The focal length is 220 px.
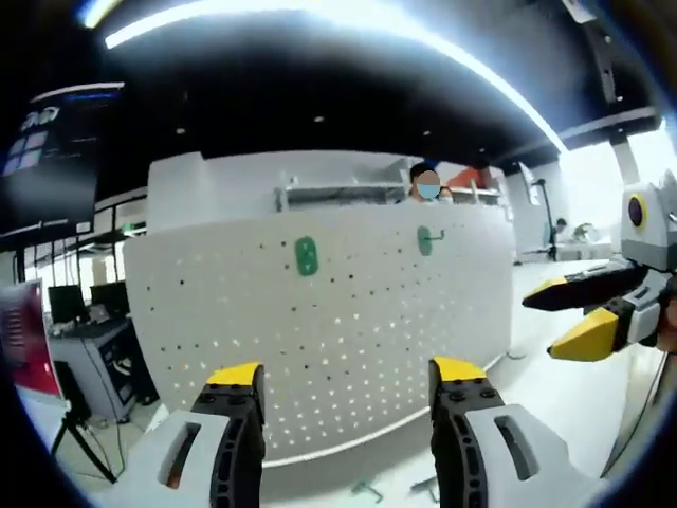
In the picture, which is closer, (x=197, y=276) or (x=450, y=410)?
(x=450, y=410)

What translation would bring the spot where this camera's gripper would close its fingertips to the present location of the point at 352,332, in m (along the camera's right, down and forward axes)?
(0.015, 0.045, 0.158)

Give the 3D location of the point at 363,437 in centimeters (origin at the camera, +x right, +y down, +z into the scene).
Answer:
(3.4, 29.5, 28.5)

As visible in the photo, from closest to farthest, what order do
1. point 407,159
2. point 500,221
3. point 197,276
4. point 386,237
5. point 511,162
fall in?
point 197,276 → point 386,237 → point 500,221 → point 407,159 → point 511,162

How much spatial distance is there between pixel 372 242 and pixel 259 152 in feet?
9.245

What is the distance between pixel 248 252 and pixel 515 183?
18.417ft

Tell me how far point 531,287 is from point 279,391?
123.7cm

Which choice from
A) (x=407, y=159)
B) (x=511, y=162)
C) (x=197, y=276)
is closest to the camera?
(x=197, y=276)

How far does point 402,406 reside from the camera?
311 mm

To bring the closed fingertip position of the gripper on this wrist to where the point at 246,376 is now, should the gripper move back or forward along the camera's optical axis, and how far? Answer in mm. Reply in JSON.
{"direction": "back", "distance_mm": 39}

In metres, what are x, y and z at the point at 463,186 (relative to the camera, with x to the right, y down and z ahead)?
(2.246, -1.346, 3.594)

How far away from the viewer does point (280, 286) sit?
25.2cm

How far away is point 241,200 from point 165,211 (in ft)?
3.296

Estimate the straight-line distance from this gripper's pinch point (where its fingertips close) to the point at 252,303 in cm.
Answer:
15.3

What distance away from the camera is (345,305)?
0.280 meters

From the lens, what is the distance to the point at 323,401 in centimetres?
26.5

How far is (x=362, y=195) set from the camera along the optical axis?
279.1cm

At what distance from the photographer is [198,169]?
2178 mm

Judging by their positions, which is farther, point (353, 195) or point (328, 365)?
point (353, 195)

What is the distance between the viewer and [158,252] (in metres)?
0.198

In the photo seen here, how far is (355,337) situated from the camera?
11.18 inches

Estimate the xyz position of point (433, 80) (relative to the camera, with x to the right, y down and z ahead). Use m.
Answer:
(0.994, -1.965, 1.746)

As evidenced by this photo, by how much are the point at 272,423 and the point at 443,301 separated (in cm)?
32.4

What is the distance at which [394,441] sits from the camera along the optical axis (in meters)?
0.270

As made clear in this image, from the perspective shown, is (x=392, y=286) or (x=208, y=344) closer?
(x=208, y=344)

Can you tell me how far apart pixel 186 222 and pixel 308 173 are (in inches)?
64.65

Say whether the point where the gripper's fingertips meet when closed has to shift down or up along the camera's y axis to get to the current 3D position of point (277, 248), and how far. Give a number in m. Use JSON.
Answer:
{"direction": "up", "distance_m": 0.063}
